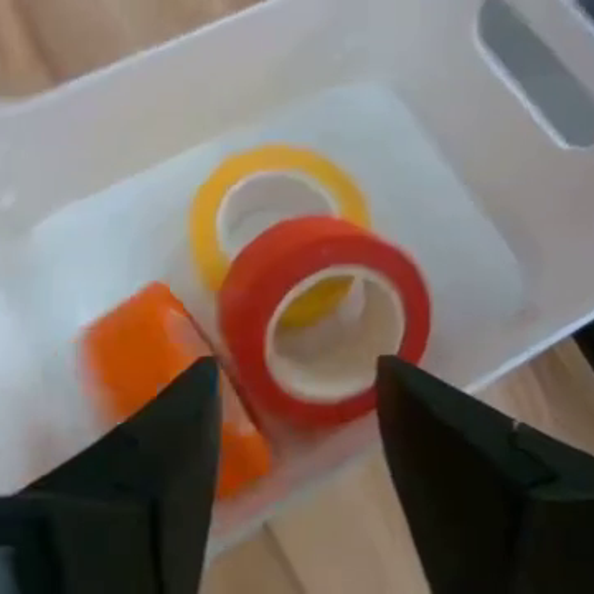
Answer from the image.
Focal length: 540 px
is the robot hand on the right or left of the orange roll at (154, 357) in this shot?
1) right
2) left

1) right

what's the camera-frame offset from the red tape roll at (324, 322) to the orange roll at (154, 357) (left/right, up/down, forward/back)?
1) left: 5.1 centimetres, then down: 0.8 centimetres, then back: 2.9 centimetres
2) right: 5.1 centimetres, then down: 0.8 centimetres, then back: 2.9 centimetres

1) left: 5.1 centimetres, then down: 0.8 centimetres, then back: 2.9 centimetres

